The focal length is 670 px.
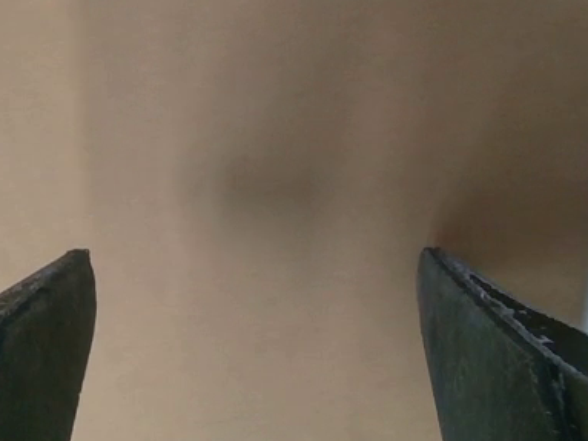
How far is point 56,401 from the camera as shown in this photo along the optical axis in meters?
0.119

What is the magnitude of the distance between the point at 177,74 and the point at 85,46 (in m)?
0.027

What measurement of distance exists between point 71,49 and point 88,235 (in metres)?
0.056

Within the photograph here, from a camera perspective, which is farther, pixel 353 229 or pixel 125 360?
pixel 125 360

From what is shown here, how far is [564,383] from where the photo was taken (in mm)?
81

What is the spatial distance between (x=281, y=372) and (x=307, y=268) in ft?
0.117

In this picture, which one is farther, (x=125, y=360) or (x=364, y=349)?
(x=125, y=360)

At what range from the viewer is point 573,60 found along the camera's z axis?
140 millimetres

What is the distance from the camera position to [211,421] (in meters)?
0.208

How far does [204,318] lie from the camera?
0.196 m

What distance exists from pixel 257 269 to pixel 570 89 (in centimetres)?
9.1

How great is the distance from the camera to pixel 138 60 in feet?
0.561

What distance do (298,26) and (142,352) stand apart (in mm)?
113

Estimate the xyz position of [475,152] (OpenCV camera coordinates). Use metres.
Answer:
(0.041, -0.016, 0.152)

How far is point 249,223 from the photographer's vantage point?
17.8 centimetres

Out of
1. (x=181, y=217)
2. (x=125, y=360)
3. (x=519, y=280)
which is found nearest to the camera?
(x=519, y=280)

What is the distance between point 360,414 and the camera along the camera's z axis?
0.190 m

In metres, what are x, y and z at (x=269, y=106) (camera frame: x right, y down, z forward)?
(-0.006, -0.028, 0.163)

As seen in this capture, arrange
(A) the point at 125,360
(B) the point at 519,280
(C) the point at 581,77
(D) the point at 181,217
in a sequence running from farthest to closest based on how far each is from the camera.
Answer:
1. (A) the point at 125,360
2. (D) the point at 181,217
3. (B) the point at 519,280
4. (C) the point at 581,77

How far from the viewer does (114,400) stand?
8.63 inches

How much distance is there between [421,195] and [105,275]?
10.0 cm

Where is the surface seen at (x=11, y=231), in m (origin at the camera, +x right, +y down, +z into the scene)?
(-0.090, 0.003, 0.208)
